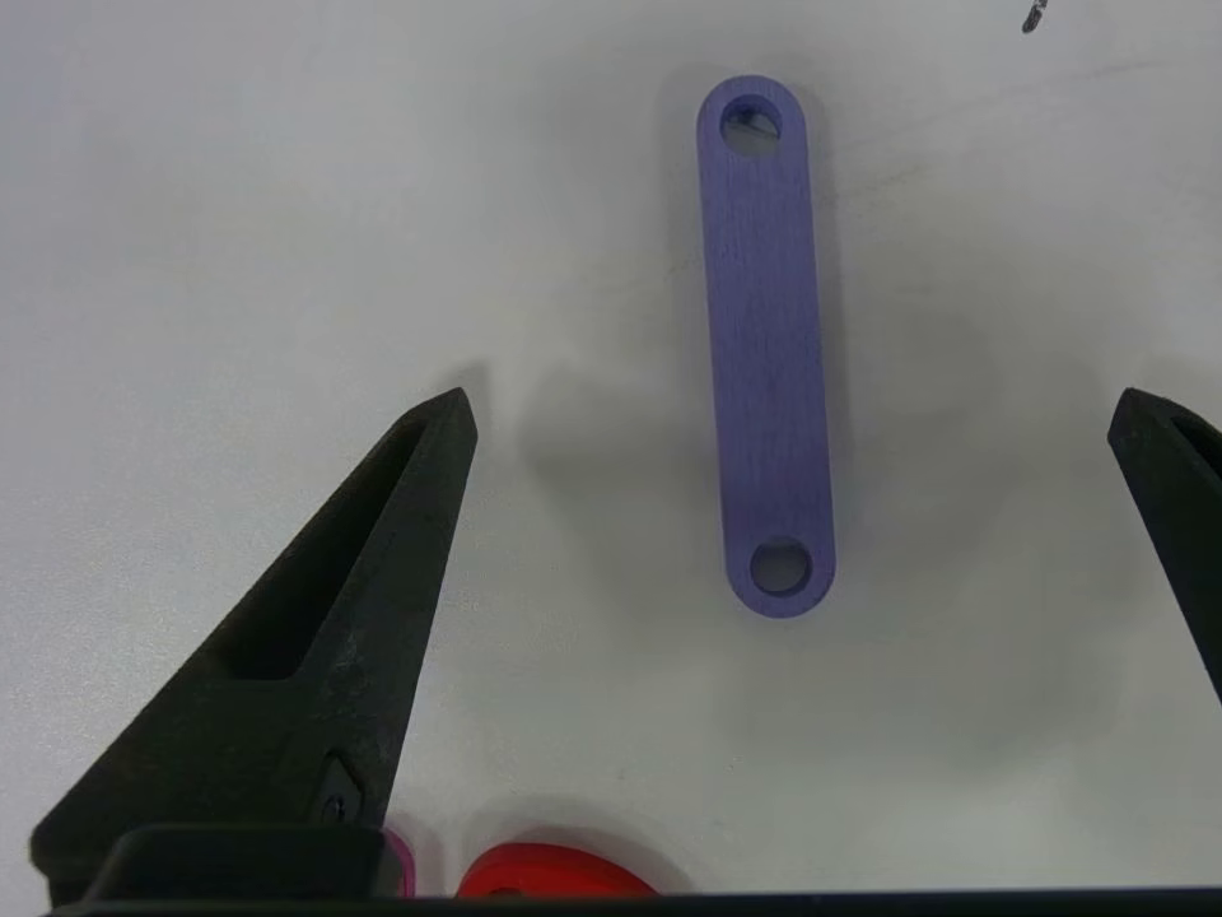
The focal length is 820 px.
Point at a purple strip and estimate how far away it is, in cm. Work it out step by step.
Position in the image: (764, 344)
Opposite edges: (747, 75), (785, 618)
Span in the image = √((785 - 747)² + (618 - 75)²) = 544 px
Physical span ≈ 8.8 cm
Distance = focal length × physical span / span in the image = 820 × 8.8 / 544 = 13.3 cm
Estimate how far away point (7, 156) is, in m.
0.14
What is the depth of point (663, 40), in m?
0.14
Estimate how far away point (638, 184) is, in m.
0.14
